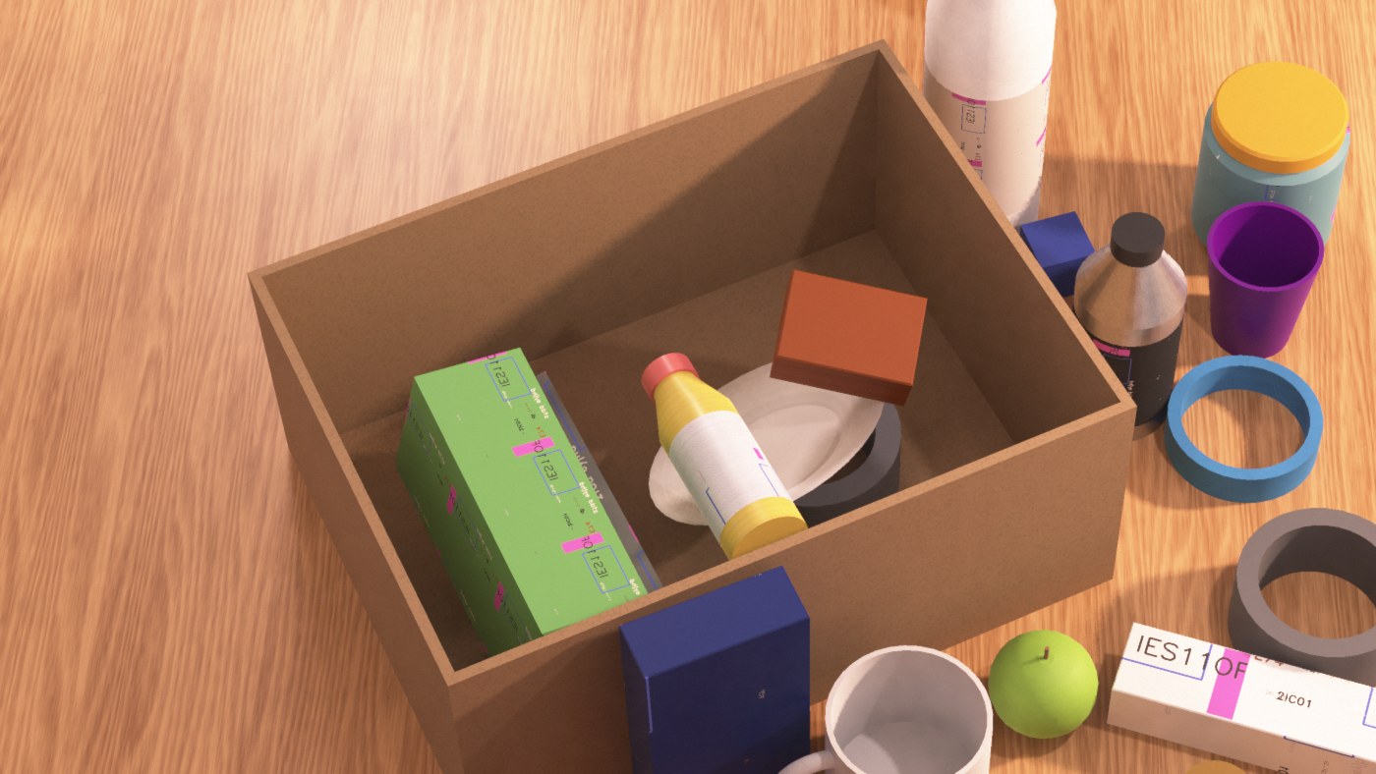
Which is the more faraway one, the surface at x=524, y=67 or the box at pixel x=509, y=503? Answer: The surface at x=524, y=67.
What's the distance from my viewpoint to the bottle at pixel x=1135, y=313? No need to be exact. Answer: The bottle at pixel x=1135, y=313 sits about 1.8 meters away.
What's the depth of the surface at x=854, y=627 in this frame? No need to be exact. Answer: Roughly 1.7 meters from the viewpoint.
